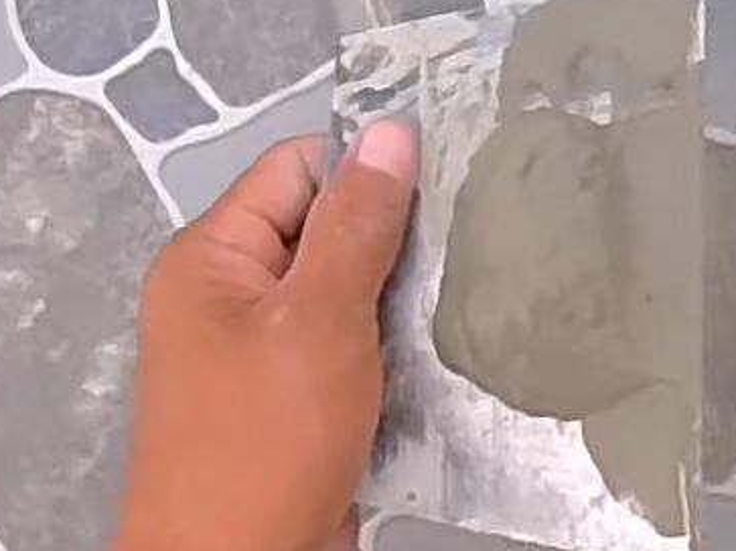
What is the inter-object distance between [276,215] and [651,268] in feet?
0.301

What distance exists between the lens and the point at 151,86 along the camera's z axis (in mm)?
434

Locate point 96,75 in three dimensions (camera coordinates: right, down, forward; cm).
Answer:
(-9.8, -7.2, 43.5)

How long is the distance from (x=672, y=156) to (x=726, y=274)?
138 mm

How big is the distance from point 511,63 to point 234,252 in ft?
0.283

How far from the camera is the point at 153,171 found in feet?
1.425

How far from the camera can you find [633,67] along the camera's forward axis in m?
0.308

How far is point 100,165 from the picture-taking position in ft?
1.427

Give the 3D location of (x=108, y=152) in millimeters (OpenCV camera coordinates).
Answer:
(-93, -44, 435)

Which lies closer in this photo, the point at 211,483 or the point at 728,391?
the point at 211,483

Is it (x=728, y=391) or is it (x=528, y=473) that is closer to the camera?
(x=528, y=473)

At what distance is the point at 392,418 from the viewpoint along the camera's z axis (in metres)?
0.299

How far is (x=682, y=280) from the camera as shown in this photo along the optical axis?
0.950 ft

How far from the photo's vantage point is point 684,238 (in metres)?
0.292

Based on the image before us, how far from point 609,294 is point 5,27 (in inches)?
10.18

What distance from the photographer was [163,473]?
27.2 centimetres

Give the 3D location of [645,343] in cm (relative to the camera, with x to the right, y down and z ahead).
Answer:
(6.2, 1.5, 28.5)

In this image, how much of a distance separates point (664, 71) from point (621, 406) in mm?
83

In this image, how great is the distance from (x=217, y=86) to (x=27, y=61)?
0.071 m

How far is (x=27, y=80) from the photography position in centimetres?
43.5

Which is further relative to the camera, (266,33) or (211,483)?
(266,33)
